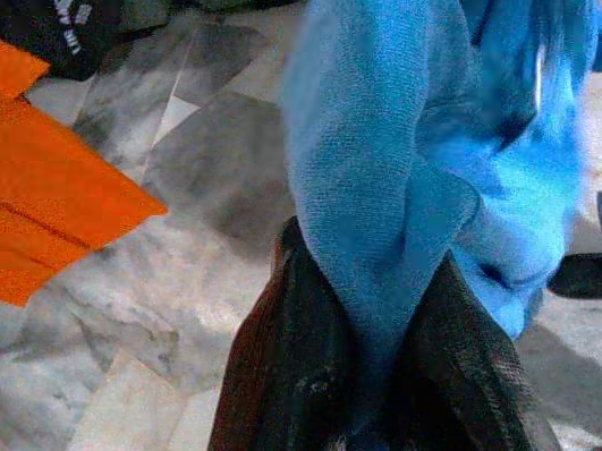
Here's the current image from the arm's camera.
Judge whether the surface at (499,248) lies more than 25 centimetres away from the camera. No.
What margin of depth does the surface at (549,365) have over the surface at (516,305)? ~50.7 centimetres.
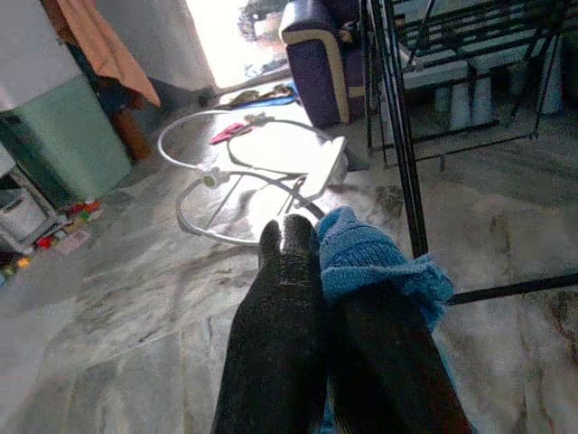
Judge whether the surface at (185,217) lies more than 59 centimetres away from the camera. Yes.
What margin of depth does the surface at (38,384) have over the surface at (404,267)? ~88.8 centimetres.
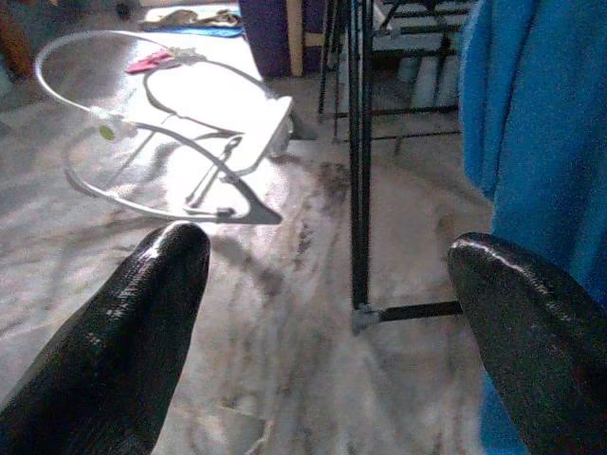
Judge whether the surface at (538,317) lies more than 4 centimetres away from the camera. Yes.
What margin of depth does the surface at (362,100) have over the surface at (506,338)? ~50.3 centimetres.
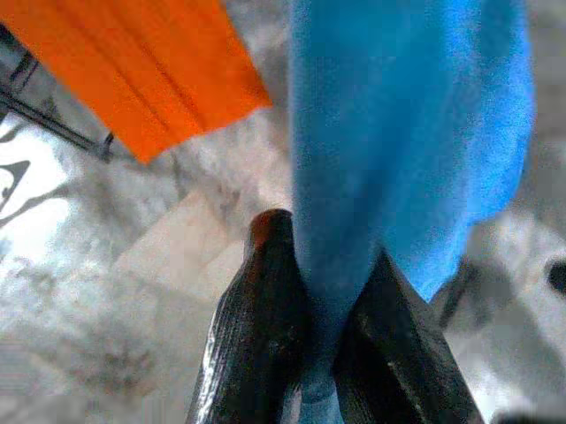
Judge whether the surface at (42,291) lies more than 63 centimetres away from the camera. Yes.
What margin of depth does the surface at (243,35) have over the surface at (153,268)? ~14.0 centimetres.
